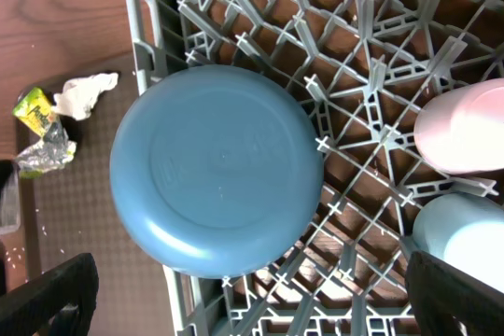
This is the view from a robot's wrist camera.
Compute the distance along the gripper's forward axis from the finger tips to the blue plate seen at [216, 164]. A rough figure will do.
around 15 centimetres
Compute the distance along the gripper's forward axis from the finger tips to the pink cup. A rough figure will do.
around 12 centimetres
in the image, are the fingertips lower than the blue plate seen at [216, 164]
yes
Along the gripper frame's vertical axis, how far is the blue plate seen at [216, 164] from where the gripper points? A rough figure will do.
down 3 centimetres
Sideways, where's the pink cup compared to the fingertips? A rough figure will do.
right 15 centimetres
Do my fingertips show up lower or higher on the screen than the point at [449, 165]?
lower
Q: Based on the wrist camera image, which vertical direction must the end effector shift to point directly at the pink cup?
up
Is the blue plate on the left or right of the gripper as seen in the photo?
left
